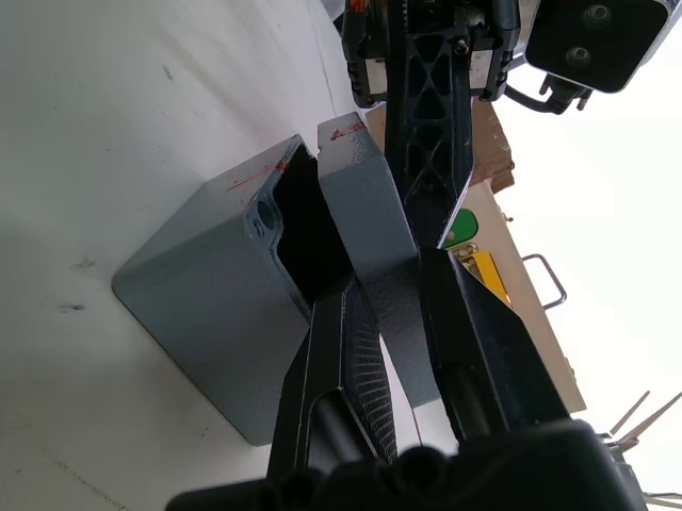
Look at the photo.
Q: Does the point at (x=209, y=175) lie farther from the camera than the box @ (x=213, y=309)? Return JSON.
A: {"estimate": true}
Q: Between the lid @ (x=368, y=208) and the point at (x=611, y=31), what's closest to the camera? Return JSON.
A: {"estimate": "lid @ (x=368, y=208)"}
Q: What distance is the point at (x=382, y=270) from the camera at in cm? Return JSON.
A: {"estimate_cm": 9.4}
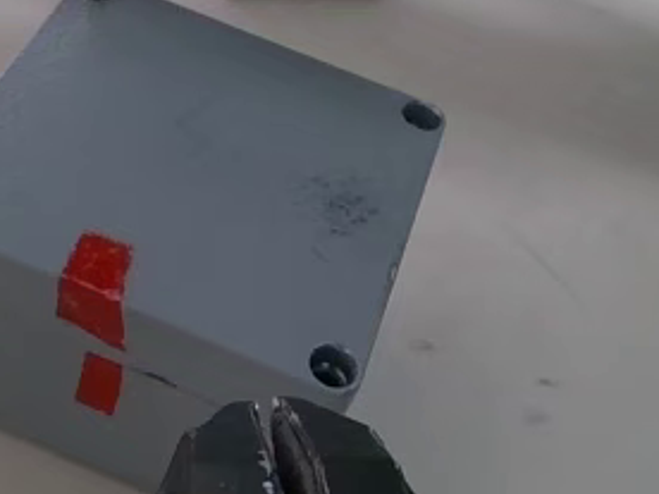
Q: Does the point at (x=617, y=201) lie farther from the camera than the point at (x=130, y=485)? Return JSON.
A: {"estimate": true}
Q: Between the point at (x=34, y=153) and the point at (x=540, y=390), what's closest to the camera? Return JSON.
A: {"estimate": "point at (x=34, y=153)"}
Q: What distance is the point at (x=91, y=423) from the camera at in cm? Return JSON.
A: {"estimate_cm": 16.5}
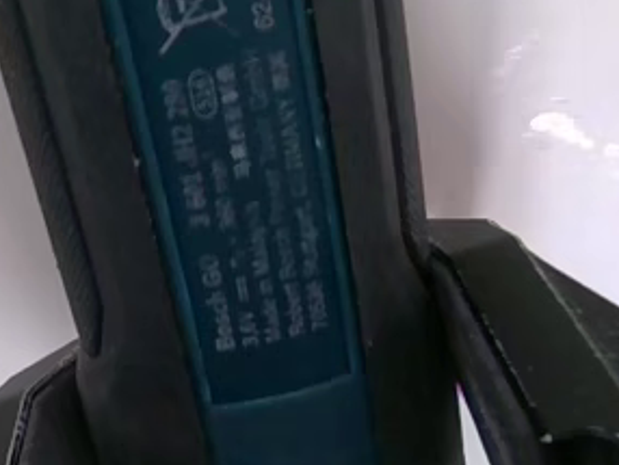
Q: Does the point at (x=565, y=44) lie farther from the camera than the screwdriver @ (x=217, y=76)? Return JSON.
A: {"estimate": true}
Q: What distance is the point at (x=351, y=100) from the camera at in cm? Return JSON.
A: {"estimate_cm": 6.5}
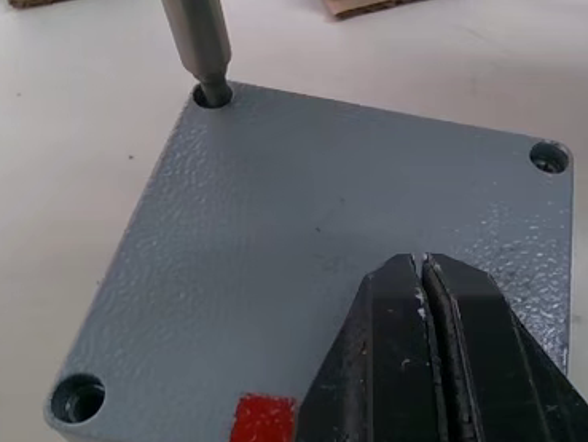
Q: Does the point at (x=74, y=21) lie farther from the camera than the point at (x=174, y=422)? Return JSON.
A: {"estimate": true}
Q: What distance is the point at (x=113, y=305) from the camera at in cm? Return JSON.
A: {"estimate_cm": 10.4}
